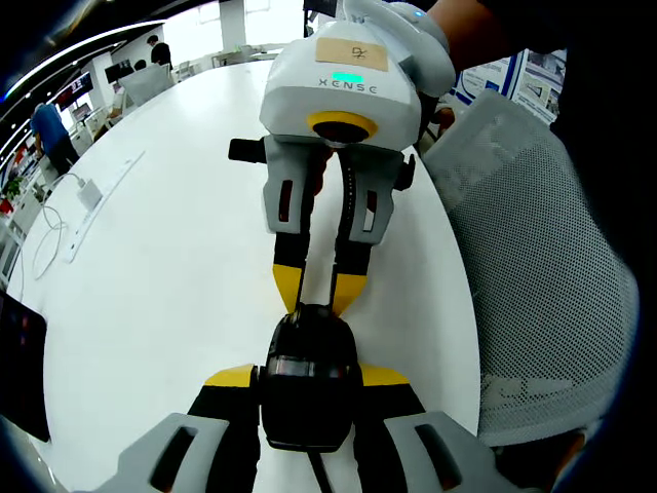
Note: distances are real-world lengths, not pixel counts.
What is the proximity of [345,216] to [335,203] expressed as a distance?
11.1 centimetres

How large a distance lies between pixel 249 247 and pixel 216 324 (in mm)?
83

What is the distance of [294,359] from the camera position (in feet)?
0.272

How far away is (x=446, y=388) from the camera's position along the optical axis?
0.145m

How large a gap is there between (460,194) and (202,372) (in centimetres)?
40.2

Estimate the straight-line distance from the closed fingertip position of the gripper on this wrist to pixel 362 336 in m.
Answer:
0.067

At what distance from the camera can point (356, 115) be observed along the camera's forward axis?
0.066 m

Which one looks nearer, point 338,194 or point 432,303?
point 432,303

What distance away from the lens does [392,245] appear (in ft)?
0.723

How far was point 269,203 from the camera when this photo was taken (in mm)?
135

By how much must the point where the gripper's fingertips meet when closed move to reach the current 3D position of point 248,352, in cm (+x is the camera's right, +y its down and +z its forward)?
(-5.7, 1.7, 4.5)

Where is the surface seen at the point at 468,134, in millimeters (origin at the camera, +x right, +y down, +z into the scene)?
(253, -207, 249)

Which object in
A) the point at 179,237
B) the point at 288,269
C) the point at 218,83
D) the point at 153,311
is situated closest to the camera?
the point at 288,269

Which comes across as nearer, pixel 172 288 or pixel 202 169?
pixel 172 288

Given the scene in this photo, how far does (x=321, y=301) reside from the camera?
187mm

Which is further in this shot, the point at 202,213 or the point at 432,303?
the point at 202,213

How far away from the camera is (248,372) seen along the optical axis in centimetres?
8.9

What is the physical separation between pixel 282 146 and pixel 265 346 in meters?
0.149

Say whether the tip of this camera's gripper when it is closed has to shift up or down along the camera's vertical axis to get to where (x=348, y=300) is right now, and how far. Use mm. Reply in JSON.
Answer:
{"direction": "up", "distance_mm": 29}

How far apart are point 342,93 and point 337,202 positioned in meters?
0.195

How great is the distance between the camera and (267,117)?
7.6 cm

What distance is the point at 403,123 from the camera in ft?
0.212

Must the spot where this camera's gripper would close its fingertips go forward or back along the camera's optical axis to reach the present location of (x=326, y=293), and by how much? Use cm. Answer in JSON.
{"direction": "forward", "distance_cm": 7.6}

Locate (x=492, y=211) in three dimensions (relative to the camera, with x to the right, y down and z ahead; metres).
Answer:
(0.240, -0.066, 0.219)

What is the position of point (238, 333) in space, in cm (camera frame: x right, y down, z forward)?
(-6.4, 6.2, 16.8)

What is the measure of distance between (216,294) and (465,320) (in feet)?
0.809

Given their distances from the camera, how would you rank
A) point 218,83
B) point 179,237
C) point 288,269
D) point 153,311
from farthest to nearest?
point 218,83 > point 179,237 > point 153,311 > point 288,269
